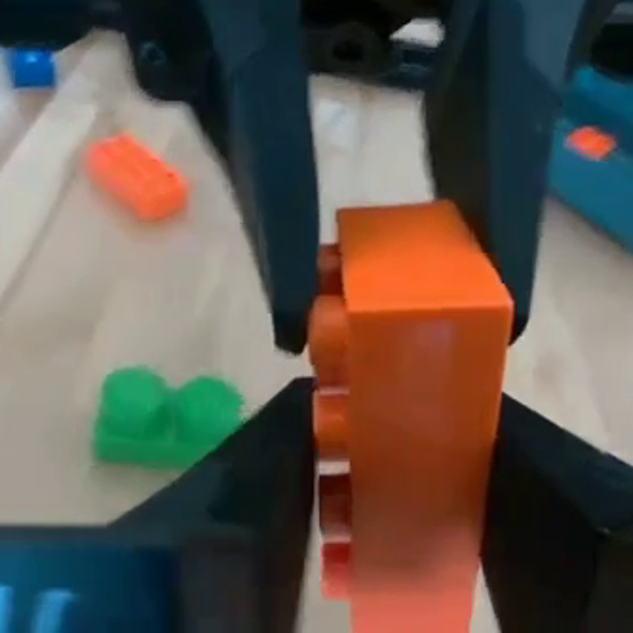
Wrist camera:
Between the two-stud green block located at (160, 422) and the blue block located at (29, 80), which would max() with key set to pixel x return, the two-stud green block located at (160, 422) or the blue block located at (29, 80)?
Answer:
the two-stud green block
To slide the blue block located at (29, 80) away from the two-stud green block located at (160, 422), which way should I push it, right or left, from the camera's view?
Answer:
left
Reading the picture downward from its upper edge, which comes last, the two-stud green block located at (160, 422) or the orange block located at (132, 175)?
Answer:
the two-stud green block
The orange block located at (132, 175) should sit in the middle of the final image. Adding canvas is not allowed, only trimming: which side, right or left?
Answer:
right
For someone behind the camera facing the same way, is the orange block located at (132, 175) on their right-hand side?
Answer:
no
